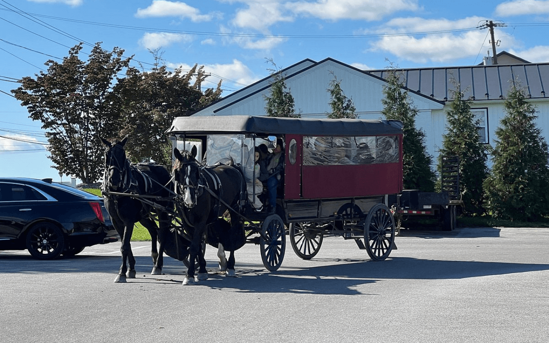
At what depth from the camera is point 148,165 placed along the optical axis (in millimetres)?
12391

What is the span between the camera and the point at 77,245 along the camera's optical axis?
14508 mm

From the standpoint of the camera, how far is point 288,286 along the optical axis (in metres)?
10.9

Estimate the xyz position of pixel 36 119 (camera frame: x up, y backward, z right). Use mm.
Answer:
(3117, -43344, -14344)

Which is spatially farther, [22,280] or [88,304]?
[22,280]

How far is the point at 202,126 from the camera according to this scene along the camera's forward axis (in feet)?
41.9

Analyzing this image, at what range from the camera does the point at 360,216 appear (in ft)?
48.4

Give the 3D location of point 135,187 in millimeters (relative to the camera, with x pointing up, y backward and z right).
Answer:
(-250, -11461, -2213)

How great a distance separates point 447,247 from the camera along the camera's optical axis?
17797 millimetres

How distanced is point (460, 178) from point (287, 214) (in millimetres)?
15437

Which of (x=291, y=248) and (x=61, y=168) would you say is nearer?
(x=291, y=248)

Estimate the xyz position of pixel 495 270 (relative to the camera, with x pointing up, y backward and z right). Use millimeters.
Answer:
(-1777, -12914, 3973)

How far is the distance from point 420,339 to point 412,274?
5.22 metres

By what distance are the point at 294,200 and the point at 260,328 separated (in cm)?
582

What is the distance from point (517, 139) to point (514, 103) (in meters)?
1.45

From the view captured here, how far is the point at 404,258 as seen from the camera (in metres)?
15.2

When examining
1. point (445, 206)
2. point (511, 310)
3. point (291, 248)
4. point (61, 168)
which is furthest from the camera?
point (61, 168)

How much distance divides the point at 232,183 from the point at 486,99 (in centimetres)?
2389

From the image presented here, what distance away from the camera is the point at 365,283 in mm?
11172

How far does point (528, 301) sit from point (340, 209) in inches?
214

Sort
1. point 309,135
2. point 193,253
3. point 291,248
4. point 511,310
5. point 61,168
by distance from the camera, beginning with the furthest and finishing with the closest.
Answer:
point 61,168, point 291,248, point 309,135, point 193,253, point 511,310

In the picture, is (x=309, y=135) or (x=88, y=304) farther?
(x=309, y=135)

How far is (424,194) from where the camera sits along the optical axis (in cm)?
2220
